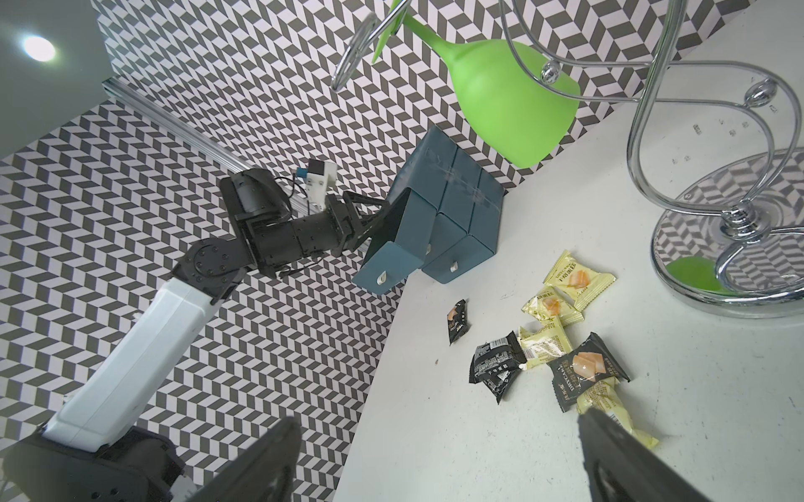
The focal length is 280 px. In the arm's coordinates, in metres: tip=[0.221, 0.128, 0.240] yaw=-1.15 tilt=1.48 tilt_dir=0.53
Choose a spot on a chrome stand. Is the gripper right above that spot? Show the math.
Chrome stand: at (746, 225)
Where the gripper would land: below the image
Gap right in the image ≈ 0.151 m
Gap up in the image ≈ 0.153 m
Image right, in the arm's axes = (cos(yaw), sin(yaw)) = (cos(-1.15), sin(-1.15)) = (0.408, -0.913)
Image up, in the arm's axes = (-sin(yaw), cos(yaw)) = (0.913, 0.408)
Move = gap right × image right + gap up × image up = 0.151 × (0.408, -0.913) + 0.153 × (0.913, 0.408) = (0.201, -0.075) m
New position = tip + move = (0.221, 0.128) + (0.201, -0.075) = (0.422, 0.053) m
Length of the move = √(0.201² + (-0.075)²) = 0.215 m
Lined up (within 0.02 m)? 0.215 ≥ 0.02, so no
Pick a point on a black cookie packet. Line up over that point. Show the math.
Black cookie packet: at (498, 356)
Where the gripper would land: below the image
Gap right in the image ≈ -0.108 m
Gap up in the image ≈ 0.193 m
Image right, in the arm's axes = (cos(yaw), sin(yaw)) = (cos(-1.15), sin(-1.15)) = (0.408, -0.913)
Image up, in the arm's axes = (-sin(yaw), cos(yaw)) = (0.913, 0.408)
Move = gap right × image right + gap up × image up = -0.108 × (0.408, -0.913) + 0.193 × (0.913, 0.408) = (0.132, 0.177) m
New position = tip + move = (0.221, 0.128) + (0.132, 0.177) = (0.353, 0.305) m
Length of the move = √(0.132² + 0.177²) = 0.221 m
Lined up before the move (within 0.02 m)? 0.221 ≥ 0.02, so no
